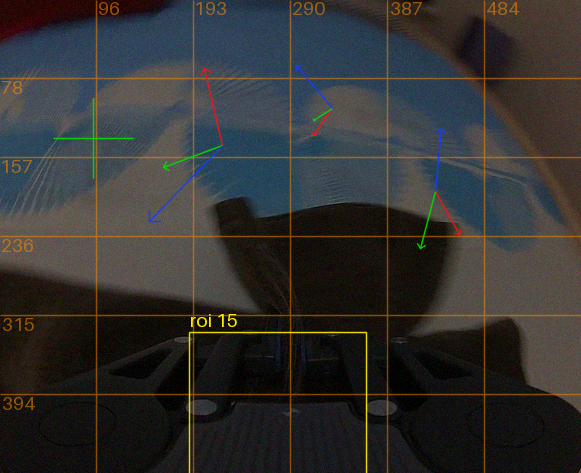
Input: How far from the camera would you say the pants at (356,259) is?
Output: 9.0 inches
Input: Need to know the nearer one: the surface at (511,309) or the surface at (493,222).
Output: The surface at (511,309)
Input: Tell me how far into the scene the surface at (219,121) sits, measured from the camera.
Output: 13.6 inches
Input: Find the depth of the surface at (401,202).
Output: 13.4 inches
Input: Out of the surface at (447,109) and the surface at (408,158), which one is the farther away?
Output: The surface at (447,109)
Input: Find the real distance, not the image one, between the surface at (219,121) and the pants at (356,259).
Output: 9.3 inches
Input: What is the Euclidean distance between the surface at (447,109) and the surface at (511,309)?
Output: 16.9 inches
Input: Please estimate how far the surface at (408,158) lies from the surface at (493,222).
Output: 6.2 inches
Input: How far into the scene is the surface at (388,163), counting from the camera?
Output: 14.7 inches
